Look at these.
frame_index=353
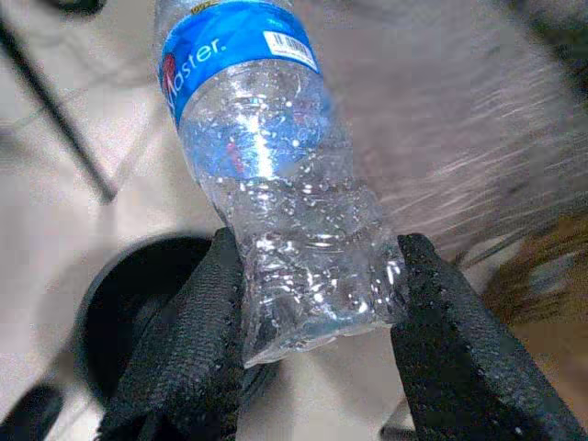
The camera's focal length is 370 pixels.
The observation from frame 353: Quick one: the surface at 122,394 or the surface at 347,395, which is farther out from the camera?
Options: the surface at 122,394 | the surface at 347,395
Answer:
the surface at 347,395
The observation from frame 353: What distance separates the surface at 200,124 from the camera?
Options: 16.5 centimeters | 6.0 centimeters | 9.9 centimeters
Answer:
9.9 centimeters
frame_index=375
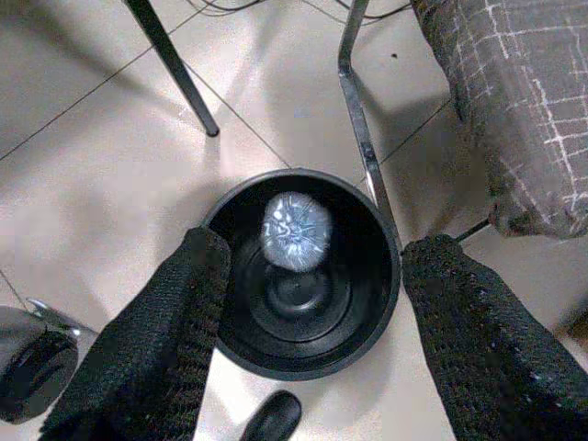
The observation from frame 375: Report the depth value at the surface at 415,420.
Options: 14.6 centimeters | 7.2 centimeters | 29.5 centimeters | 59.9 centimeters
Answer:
59.9 centimeters
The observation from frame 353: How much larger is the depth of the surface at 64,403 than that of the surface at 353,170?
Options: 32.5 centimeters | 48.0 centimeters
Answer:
48.0 centimeters
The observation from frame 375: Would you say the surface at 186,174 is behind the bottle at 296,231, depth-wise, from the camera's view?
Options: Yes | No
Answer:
Yes
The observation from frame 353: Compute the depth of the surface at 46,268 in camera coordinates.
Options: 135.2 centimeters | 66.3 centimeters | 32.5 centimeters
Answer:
66.3 centimeters
